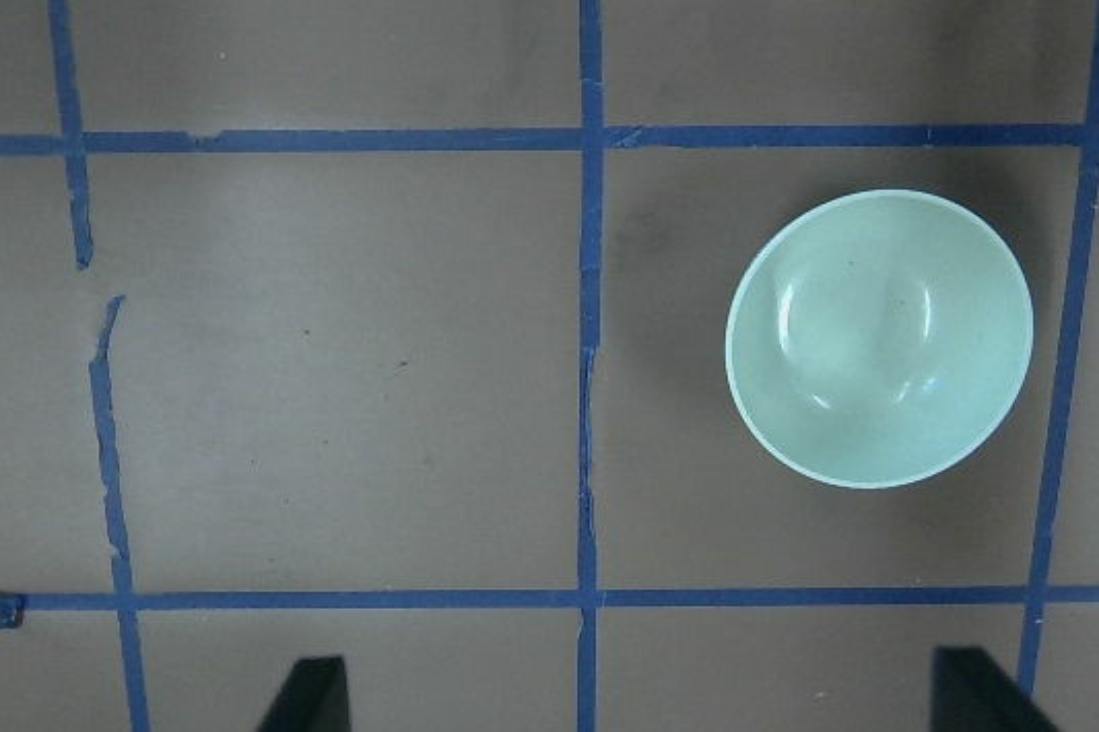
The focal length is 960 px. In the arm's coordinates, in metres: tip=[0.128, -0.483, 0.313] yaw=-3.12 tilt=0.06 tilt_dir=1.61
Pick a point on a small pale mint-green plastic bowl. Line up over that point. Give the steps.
Small pale mint-green plastic bowl: at (881, 318)
Where the gripper would land: (587, 338)
Offset right in the image ~ 0.142 m
Offset up in the image ~ 0.007 m
Image right, in the arm's axes = (cos(yaw), sin(yaw)) = (cos(-3.12), sin(-3.12)) = (-1.000, -0.022)
Image up, in the arm's axes = (-sin(yaw), cos(yaw)) = (0.022, -1.000)
Move = offset right * image right + offset up * image up = 0.142 * (-1.000, -0.022) + 0.007 * (0.022, -1.000) = (-0.142, -0.010) m
Target = tip + move = (0.128, -0.483) + (-0.142, -0.010) = (-0.014, -0.493) m
Distance to move = sqrt((-0.142)**2 + (-0.010)**2) = 0.142 m
Already lined up (within 0.02 m)? 0.142 >= 0.02, so no
